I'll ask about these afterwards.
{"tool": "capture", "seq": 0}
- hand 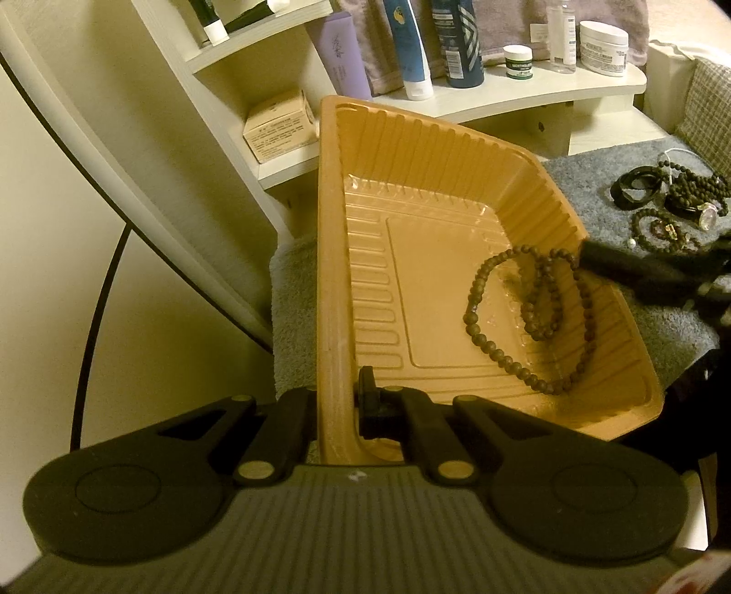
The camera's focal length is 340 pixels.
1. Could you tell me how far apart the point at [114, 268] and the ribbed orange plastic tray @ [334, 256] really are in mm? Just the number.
295
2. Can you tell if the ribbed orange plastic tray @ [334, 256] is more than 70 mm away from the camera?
yep
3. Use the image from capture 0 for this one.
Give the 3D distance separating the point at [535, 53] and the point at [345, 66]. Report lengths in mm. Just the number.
235
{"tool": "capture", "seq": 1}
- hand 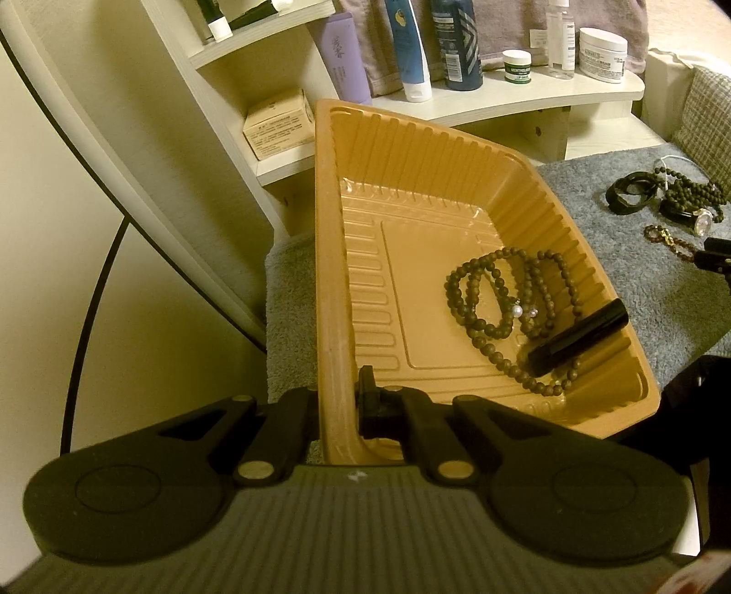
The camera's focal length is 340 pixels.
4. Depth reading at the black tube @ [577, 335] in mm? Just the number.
187
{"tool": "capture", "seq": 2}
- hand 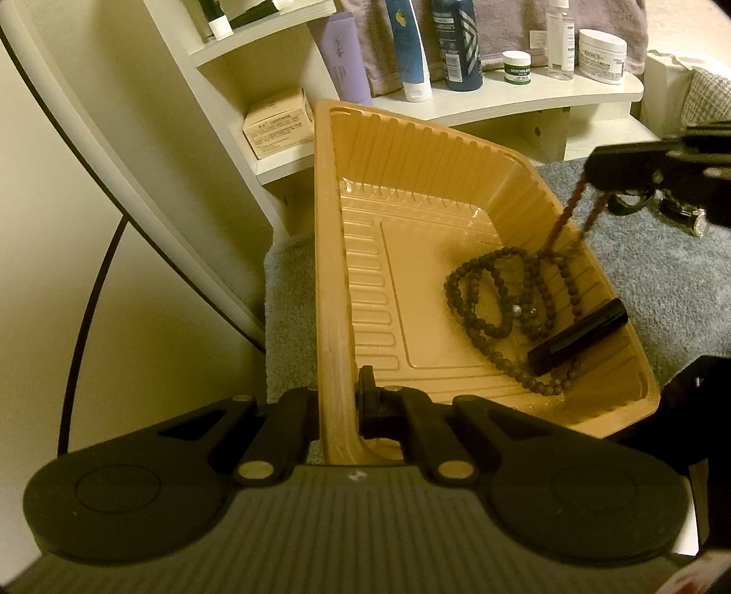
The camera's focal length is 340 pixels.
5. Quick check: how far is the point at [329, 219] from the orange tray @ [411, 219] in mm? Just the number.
133
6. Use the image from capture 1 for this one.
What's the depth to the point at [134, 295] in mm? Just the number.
326
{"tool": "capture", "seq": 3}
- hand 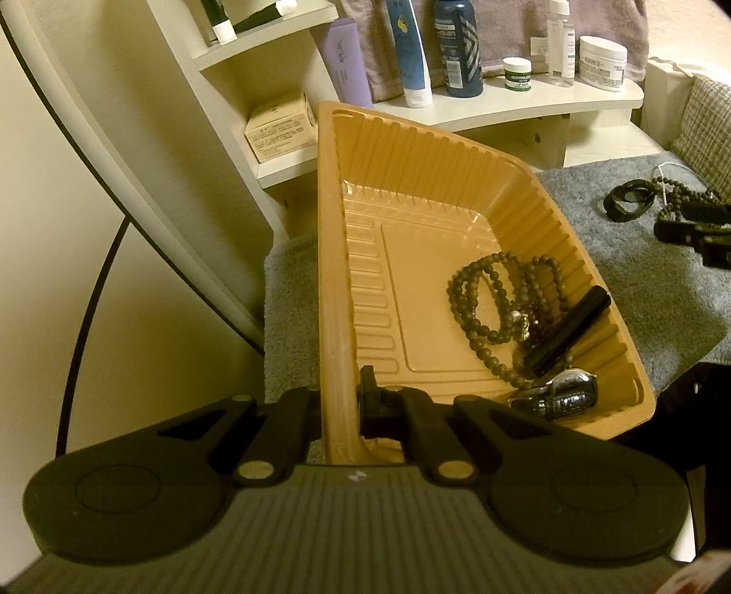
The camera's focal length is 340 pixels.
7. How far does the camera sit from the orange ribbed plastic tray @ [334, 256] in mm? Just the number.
147
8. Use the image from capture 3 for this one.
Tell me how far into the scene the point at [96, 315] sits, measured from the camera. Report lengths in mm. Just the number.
264
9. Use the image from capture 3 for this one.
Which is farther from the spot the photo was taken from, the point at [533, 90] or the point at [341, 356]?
point at [533, 90]
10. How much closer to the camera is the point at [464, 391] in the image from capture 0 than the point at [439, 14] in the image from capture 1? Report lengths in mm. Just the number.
41
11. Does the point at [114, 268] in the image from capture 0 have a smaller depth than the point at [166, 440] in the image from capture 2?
nope
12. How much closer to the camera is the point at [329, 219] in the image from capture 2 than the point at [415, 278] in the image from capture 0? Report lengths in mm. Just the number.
75
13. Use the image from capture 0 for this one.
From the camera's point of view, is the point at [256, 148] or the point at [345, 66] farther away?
point at [256, 148]
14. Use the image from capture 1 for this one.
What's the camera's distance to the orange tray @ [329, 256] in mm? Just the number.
144
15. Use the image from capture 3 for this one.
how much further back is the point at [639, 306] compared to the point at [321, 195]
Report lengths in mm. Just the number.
51
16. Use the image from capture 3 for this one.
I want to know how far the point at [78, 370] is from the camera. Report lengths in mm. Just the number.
224
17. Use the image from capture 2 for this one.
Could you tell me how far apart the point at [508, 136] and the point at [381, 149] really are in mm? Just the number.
230
